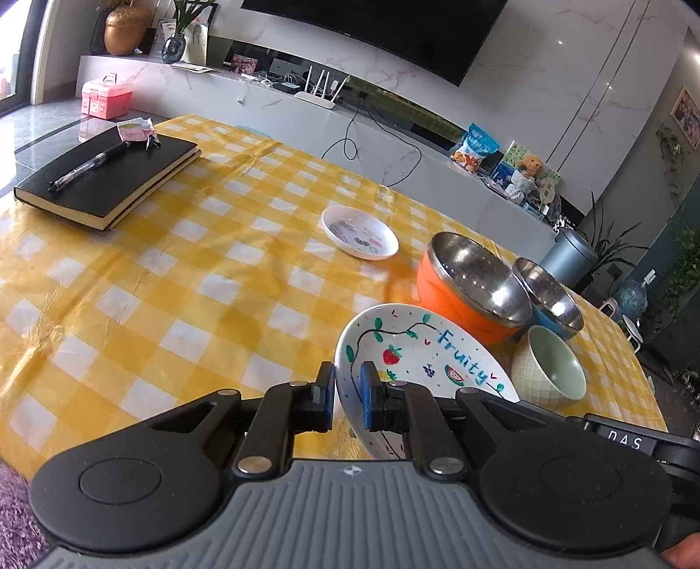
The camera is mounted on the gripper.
- estimated 3D distance, the small white saucer at [360, 232] to the grey bin at [569, 258] (cm): 151.6
- the grey bin at [569, 258] observed depth (cm): 141.1
- estimated depth of the spot at pixel [595, 377] (cm): 40.3
- farther target (the black notebook at [110, 175], the spot at pixel [555, 199]): spot at pixel [555, 199]
- straight-line distance the pen at [88, 166] to the black notebook at [110, 175] (cm): 3.1
- the pen at [88, 166] vs the small white saucer at [360, 232] farther: small white saucer
